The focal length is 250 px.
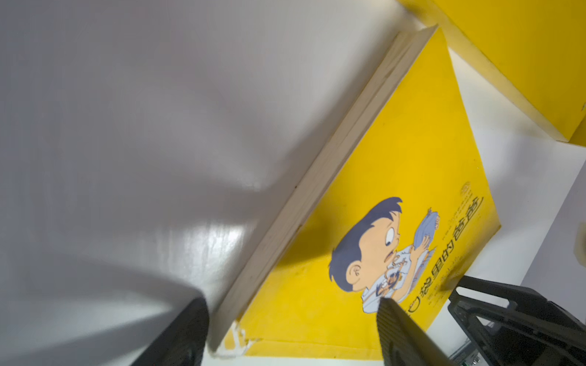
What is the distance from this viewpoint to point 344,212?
10.5cm

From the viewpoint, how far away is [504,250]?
1.161 feet

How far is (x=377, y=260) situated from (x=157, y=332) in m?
0.105

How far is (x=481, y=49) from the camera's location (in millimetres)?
117

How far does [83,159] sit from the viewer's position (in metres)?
0.060

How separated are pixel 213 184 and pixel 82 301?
0.049 meters

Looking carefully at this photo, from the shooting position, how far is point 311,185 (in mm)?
98

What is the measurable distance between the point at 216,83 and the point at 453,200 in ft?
0.518

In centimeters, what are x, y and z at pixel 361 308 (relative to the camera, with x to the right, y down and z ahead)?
(3.9, 6.7, 14.6)

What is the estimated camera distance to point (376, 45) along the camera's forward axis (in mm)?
93

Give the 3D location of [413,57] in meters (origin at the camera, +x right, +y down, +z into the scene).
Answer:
(0.046, -0.045, 0.093)

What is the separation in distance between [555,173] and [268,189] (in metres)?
0.477

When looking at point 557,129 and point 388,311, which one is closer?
point 388,311

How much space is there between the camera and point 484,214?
0.204m

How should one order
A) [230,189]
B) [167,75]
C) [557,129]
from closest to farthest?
[167,75], [230,189], [557,129]

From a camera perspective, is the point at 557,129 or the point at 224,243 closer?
the point at 224,243

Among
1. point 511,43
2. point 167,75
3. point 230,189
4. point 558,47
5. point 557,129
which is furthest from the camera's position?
point 557,129

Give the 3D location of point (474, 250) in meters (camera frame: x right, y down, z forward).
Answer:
(0.165, 0.057, 0.228)

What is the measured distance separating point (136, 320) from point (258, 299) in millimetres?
42

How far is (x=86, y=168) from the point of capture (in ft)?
0.200

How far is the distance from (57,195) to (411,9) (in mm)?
128

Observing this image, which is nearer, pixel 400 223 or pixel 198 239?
pixel 198 239

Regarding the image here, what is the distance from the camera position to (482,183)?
175mm
